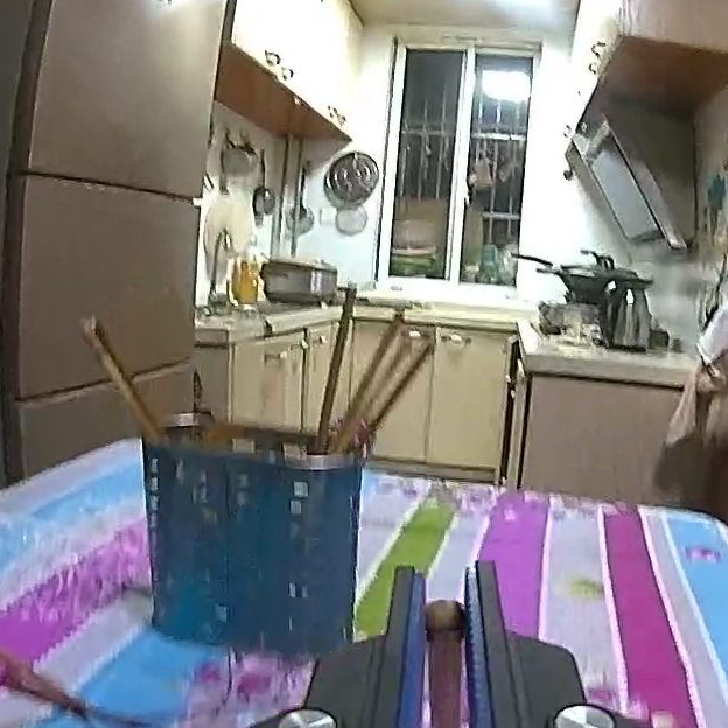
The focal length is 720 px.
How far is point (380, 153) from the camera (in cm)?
364.6
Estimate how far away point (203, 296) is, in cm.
280.7
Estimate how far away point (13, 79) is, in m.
0.887
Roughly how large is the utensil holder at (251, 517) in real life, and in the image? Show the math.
True size ≈ 15.4 cm
Edges: (242, 648), (254, 428)
Apparent size = √((254 - 242)² + (648 - 428)²) = 220 px
